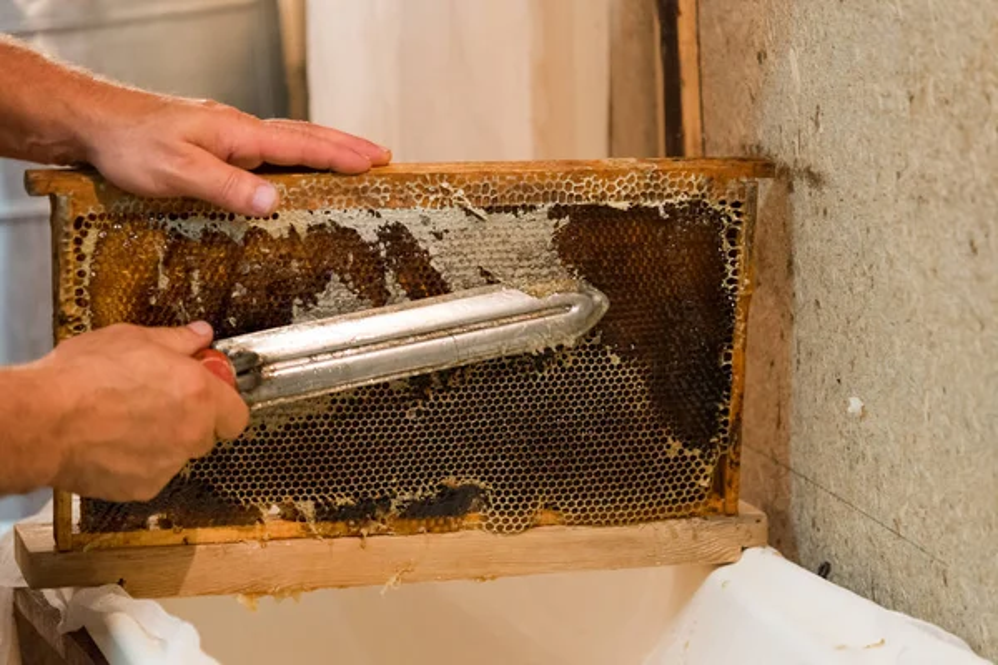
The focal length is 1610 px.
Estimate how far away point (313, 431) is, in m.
1.038
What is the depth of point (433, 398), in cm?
104.2
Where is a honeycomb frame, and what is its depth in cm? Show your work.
Pixel: (421, 275)
Opposite edges: (57, 339), (746, 320)
Span in the image = √((746 - 57)² + (339 - 320)²) = 689 px
Physical span ≈ 44.2 cm
Depth = focal length · physical span / span in the image = 1610 · 44.2 / 689 = 103.3 cm
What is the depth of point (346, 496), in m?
1.058
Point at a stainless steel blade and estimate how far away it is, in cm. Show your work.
Pixel: (408, 339)
Opposite edges: (238, 373), (607, 303)
Span in the image = √((607 - 238)² + (373 - 303)²) = 376 px
Physical span ≈ 23.3 cm
Depth = focal length · physical span / span in the image = 1610 · 23.3 / 376 = 99.8 cm
